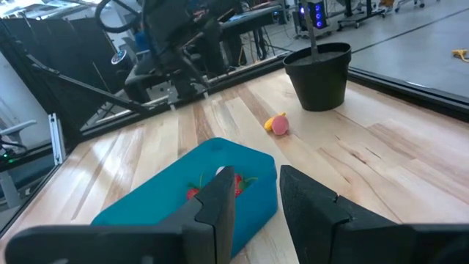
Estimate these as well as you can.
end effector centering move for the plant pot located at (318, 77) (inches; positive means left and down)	(-5.2, -0.1)
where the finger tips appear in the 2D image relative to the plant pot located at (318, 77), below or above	below
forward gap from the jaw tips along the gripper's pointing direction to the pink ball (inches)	11.9
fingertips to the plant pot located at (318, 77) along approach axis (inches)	12.6
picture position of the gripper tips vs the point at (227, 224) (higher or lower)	higher
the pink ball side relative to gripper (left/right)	right
